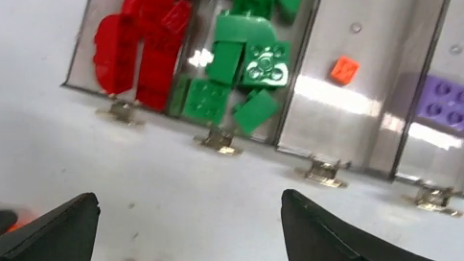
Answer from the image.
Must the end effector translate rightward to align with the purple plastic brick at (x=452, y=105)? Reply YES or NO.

YES

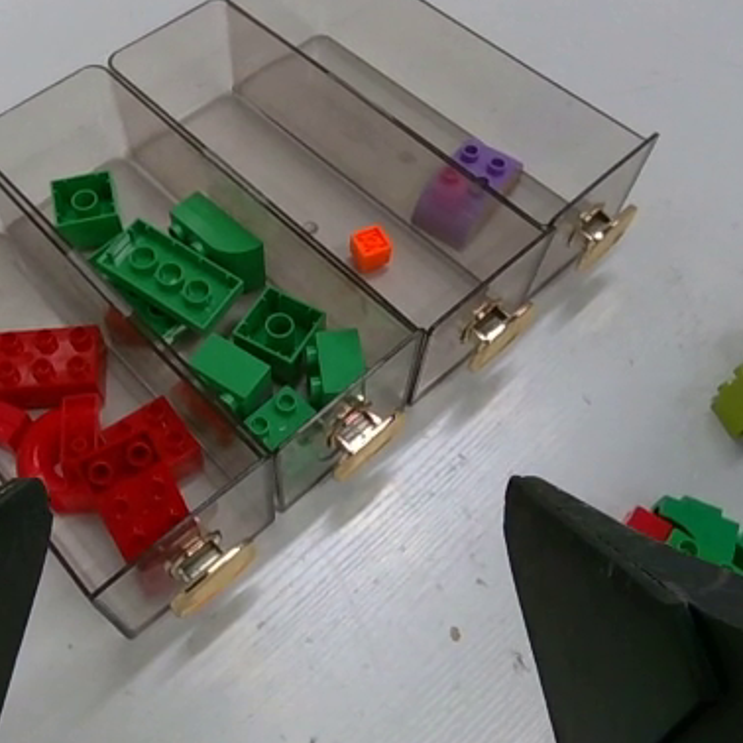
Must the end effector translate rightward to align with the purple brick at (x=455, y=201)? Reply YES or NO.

YES

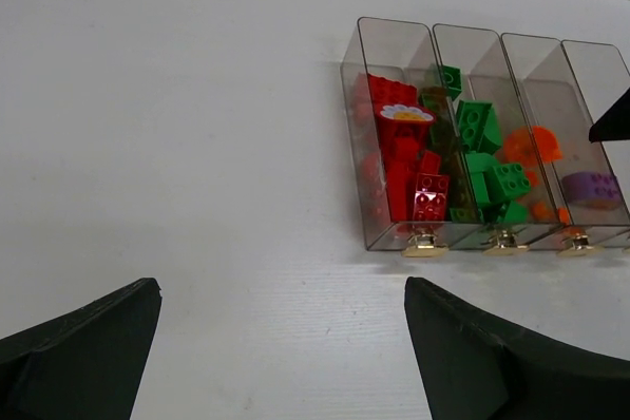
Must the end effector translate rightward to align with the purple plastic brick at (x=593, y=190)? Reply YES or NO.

YES

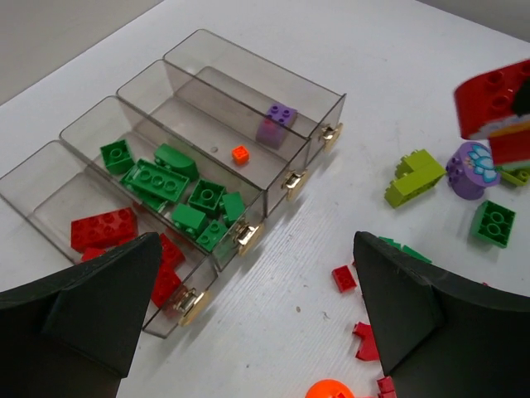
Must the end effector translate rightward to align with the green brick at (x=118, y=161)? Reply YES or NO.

NO

